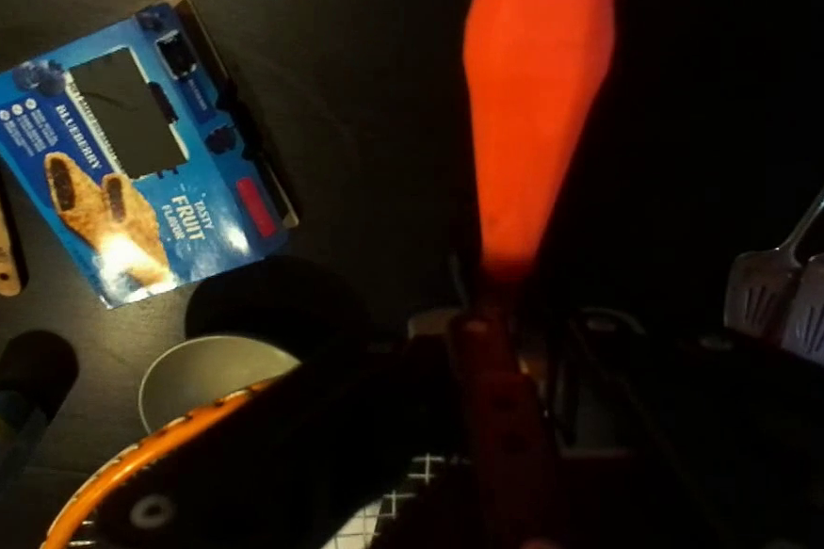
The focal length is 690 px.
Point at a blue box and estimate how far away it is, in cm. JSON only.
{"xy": [138, 153], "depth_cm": 49.6}
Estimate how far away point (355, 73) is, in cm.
50.8
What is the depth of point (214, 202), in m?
0.515
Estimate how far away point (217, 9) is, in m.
0.491
